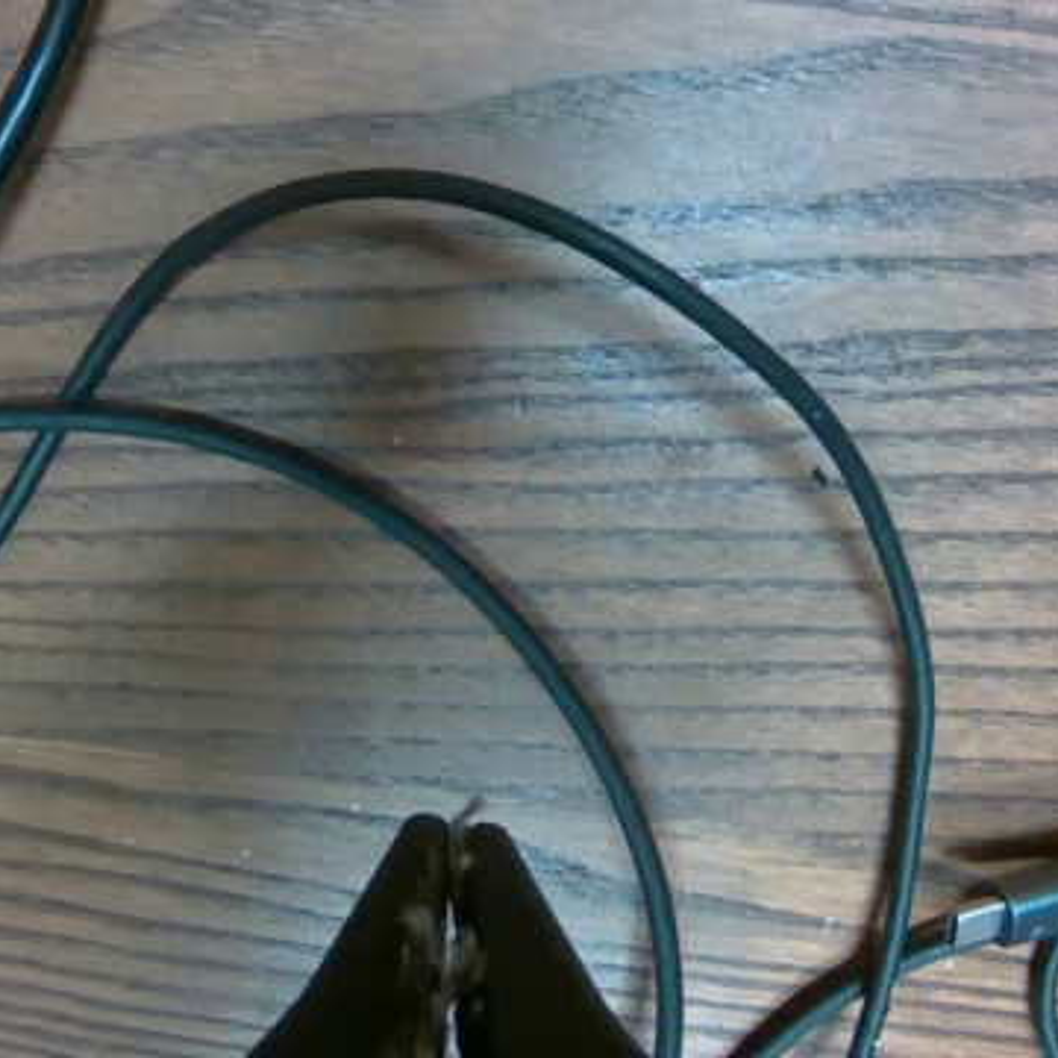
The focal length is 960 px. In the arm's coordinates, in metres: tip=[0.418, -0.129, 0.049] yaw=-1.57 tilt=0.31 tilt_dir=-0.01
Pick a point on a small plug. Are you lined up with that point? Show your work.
Small plug: pixel (1027, 909)
Where the gripper would land: (460, 699)
Gap right in the image: about 0.083 m
Gap up in the image: about -0.028 m
Image right, in the arm's axes = (cos(yaw), sin(yaw)) = (cos(-1.57), sin(-1.57)) = (0.001, -1.000)
Image up, in the arm's axes = (-sin(yaw), cos(yaw)) = (1.000, 0.001)
Move = gap right * image right + gap up * image up = 0.083 * (0.001, -1.000) + (-0.028) * (1.000, 0.001) = (-0.028, -0.083) m
Target = tip + move = (0.418, -0.129) + (-0.028, -0.083) = (0.390, -0.212) m
Length of the move = sqrt((-0.028)^2 + (-0.083)^2) = 0.088 m
Lined up (within 0.02 m)? 0.088 >= 0.02, so no
